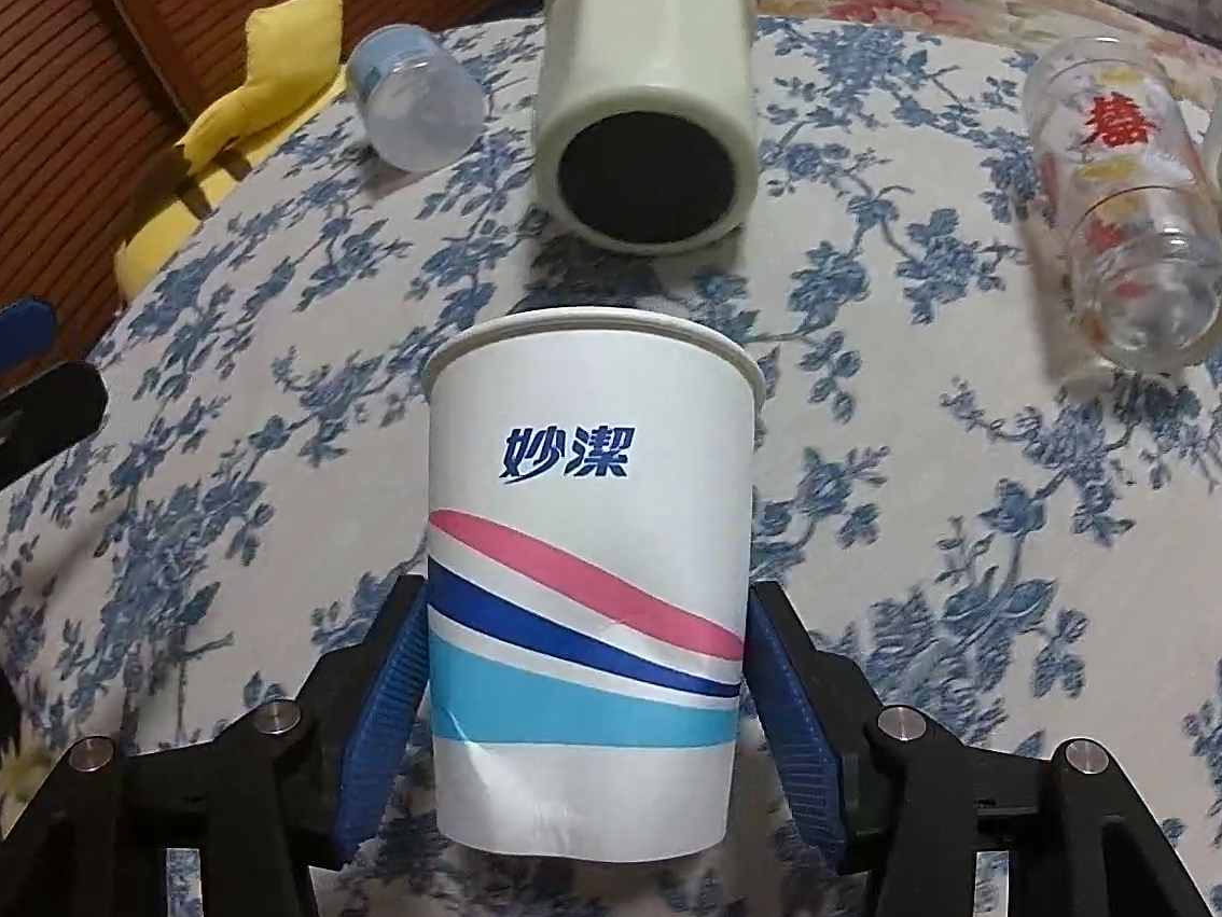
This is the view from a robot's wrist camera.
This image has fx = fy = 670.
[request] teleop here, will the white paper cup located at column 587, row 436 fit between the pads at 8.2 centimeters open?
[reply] Yes
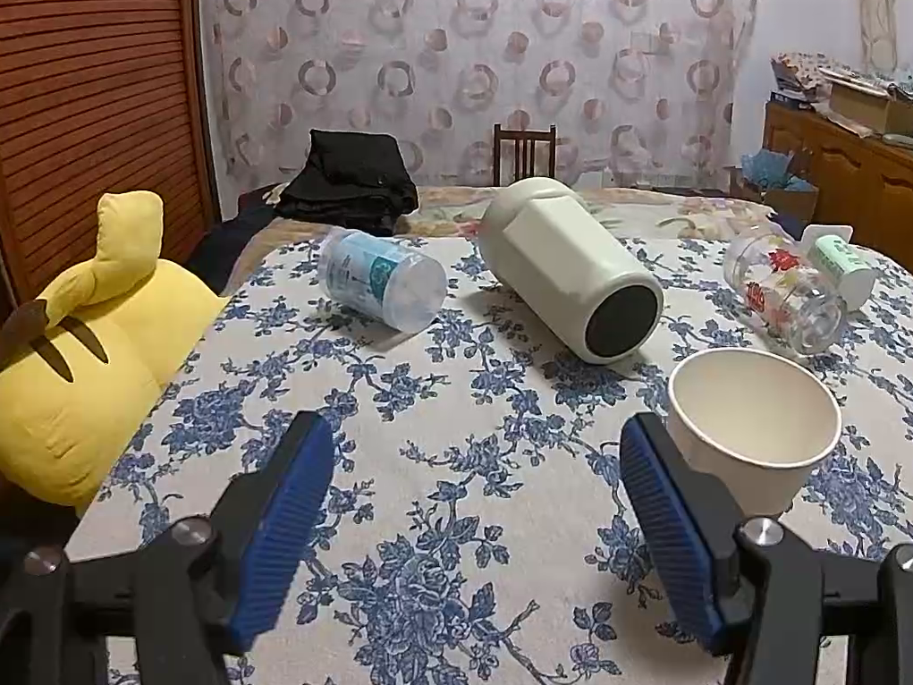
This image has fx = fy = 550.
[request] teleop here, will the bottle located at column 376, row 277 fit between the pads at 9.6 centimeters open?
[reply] Yes
